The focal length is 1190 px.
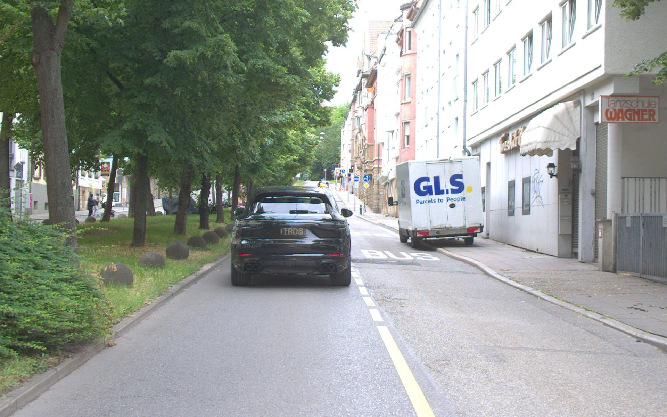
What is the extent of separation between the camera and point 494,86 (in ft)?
144

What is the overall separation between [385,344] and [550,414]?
4.07 meters

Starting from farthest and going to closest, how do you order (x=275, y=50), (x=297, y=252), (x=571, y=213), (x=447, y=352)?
1. (x=571, y=213)
2. (x=275, y=50)
3. (x=297, y=252)
4. (x=447, y=352)

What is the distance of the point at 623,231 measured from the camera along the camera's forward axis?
1006 inches

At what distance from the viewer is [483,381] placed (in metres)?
9.92

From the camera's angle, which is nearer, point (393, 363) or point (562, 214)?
point (393, 363)

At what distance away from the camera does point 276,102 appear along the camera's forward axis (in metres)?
30.1

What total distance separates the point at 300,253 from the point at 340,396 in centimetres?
938

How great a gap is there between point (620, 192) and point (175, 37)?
32.8ft

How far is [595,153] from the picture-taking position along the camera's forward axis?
90.4 feet

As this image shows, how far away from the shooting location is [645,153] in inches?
1084

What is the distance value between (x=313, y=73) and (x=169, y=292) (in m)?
12.3

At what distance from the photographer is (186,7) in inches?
974

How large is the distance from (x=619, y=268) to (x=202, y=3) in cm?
1042

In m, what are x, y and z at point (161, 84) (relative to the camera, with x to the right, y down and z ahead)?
(-3.52, -2.46, 24.69)

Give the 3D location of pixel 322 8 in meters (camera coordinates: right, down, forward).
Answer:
(-0.20, -4.57, 27.95)

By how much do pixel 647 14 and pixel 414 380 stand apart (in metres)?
12.1

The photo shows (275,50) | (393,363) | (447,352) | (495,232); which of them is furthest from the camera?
(495,232)

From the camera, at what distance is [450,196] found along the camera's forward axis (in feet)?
120

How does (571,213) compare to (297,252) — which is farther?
(571,213)

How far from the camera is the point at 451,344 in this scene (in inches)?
498

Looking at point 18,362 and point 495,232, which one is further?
point 495,232

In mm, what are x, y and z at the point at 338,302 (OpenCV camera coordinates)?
(100, 1439, 17493)
